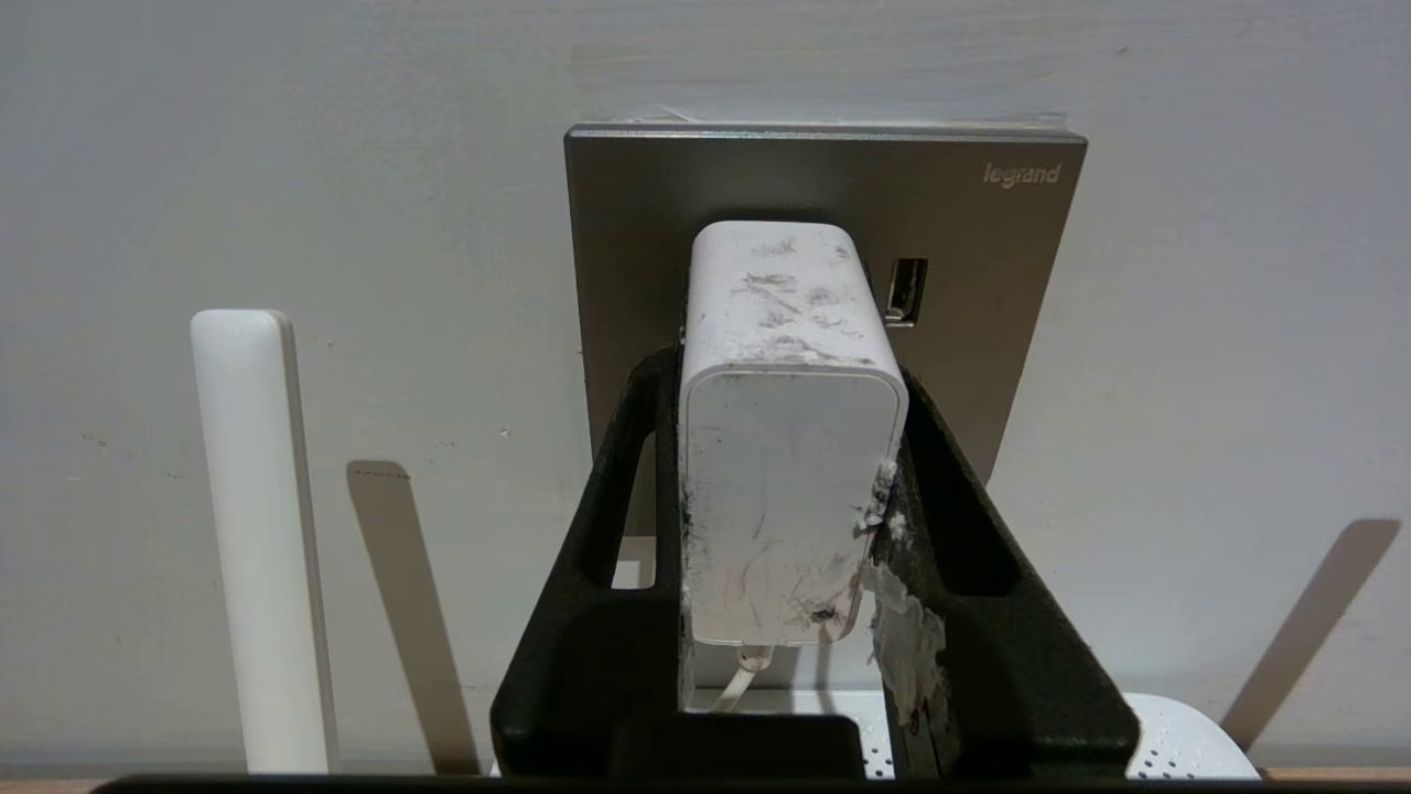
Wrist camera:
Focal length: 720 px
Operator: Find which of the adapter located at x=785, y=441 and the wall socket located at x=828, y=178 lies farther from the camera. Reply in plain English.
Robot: For the adapter located at x=785, y=441 versus the wall socket located at x=828, y=178, the deeper object is the wall socket.
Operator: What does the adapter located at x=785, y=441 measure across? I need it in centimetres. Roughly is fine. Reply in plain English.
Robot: The width across the adapter located at x=785, y=441 works out to 3 cm.
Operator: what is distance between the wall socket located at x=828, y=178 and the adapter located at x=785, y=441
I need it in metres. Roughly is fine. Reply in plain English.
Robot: Taking depth into account, the wall socket located at x=828, y=178 and the adapter located at x=785, y=441 are 0.05 m apart.
